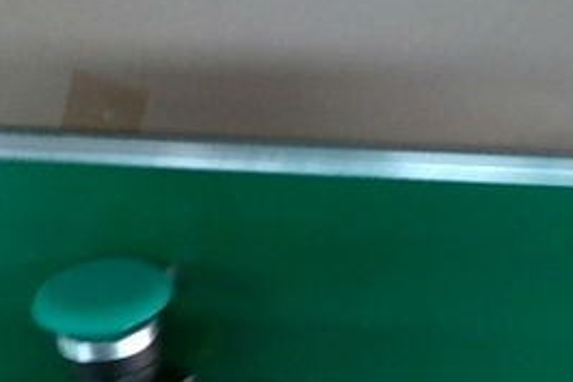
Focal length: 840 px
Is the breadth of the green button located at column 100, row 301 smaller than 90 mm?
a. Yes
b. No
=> a. Yes
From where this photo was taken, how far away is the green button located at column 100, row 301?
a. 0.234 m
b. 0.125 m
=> a. 0.234 m
